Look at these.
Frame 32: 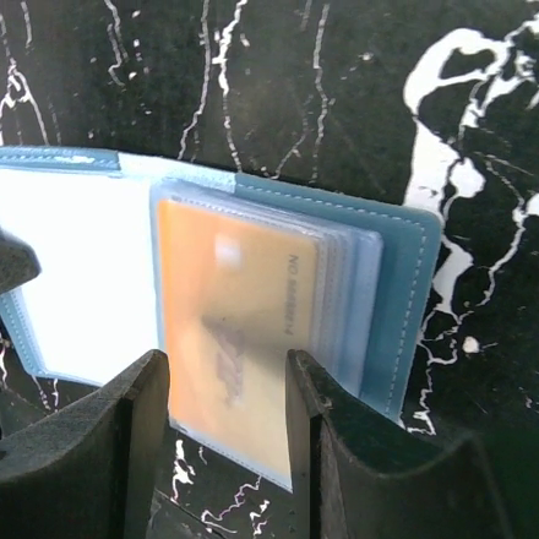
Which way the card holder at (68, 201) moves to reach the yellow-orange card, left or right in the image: right.
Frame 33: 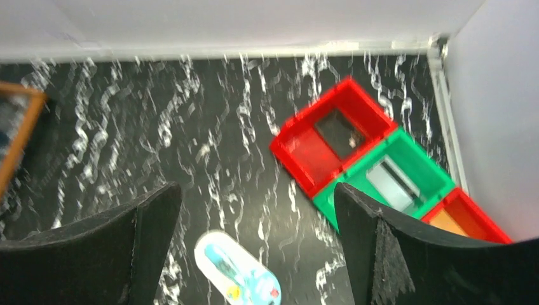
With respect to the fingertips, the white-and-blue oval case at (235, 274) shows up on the left side of the frame.
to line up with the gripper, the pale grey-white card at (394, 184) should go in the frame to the left.
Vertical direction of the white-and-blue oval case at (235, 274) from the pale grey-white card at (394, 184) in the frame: down
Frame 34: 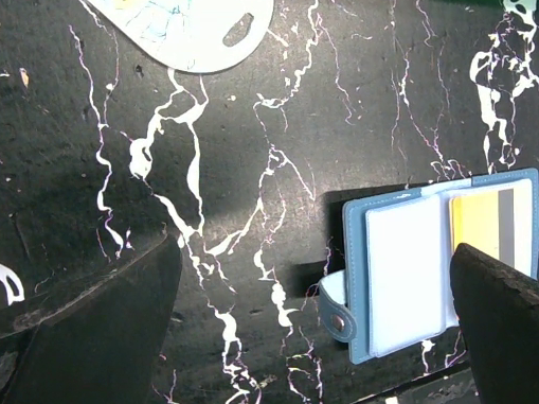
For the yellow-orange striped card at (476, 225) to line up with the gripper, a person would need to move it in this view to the left.
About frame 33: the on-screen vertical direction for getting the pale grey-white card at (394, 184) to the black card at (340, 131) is up
